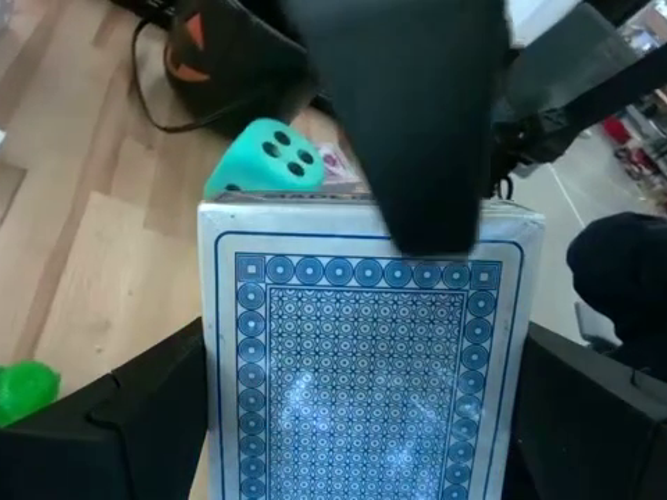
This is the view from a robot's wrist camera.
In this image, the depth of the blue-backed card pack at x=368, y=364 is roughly 9.0 cm.
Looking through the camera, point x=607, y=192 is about 458.3 cm away.
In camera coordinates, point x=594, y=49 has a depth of 230.6 cm.
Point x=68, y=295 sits 28.9 cm from the camera.
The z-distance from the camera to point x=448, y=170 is 6.7 cm.
